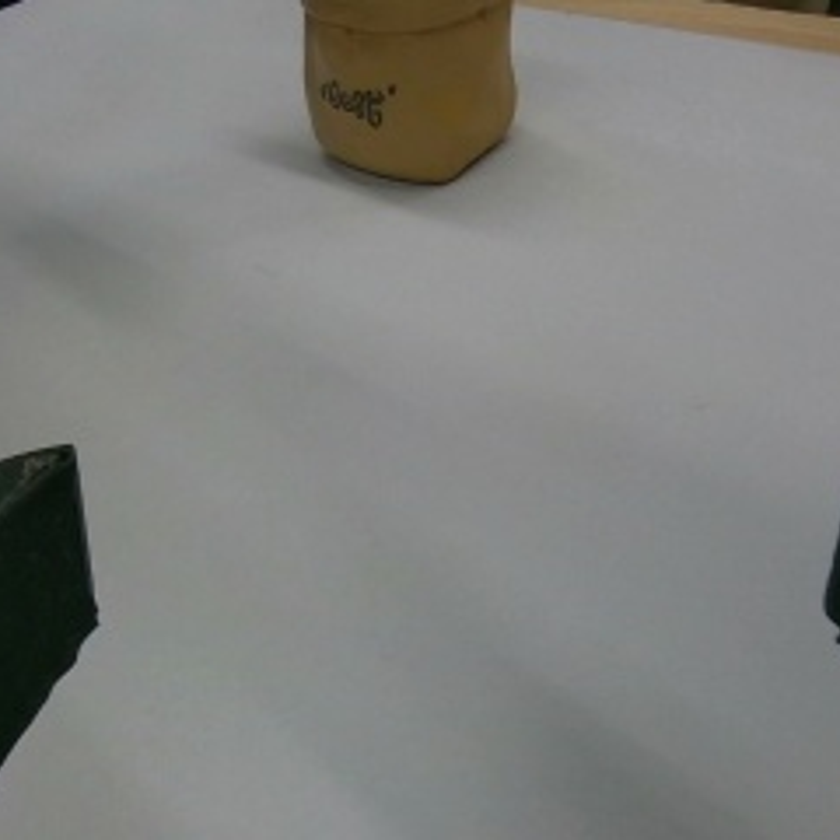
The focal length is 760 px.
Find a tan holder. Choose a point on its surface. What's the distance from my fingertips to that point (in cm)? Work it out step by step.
Where the fingertips would meet: pixel (447, 463), depth: about 11.2 cm
Tan holder: pixel (407, 89), depth: about 27.0 cm
Ahead = object depth - fingertip depth = 27.0 - 11.2 = 15.8 cm
Right of the fingertips: about -0.2 cm
Down from the fingertips: about -12.4 cm
Distance = sqrt(ahead^2 + right^2 + down^2) = sqrt(15.8^2 + (-0.2)^2 + (-12.4)^2) = 20.1 cm
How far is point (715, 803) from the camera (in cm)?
13.4
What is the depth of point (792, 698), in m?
0.144
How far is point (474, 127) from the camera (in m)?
0.287
